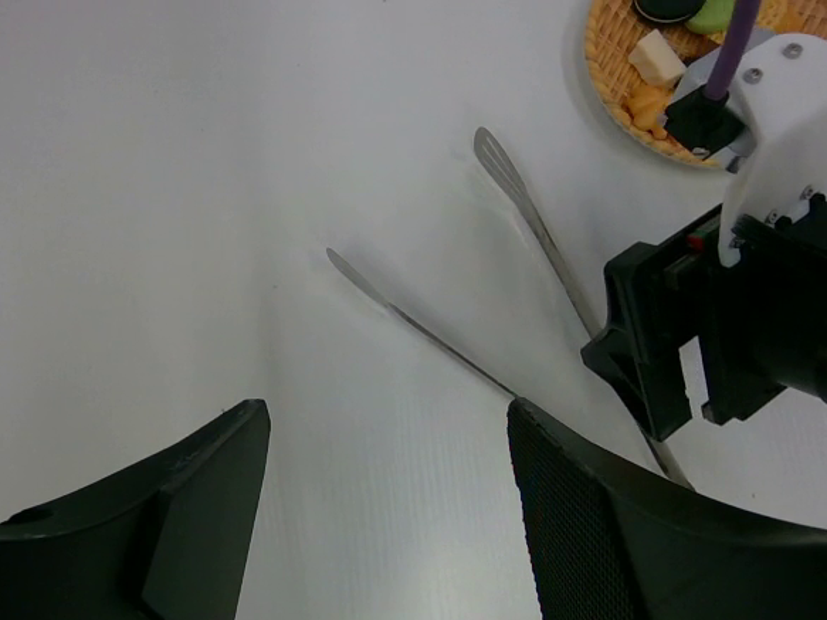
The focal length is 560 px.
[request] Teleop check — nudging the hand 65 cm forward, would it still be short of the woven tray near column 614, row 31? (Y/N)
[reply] N
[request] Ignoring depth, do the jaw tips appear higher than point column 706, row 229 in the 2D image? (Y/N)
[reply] N
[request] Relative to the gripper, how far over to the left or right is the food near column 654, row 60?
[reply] right by 17.6 cm
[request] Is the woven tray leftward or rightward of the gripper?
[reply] right
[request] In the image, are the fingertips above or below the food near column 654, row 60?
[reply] below
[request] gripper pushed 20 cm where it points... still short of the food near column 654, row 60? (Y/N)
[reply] Y
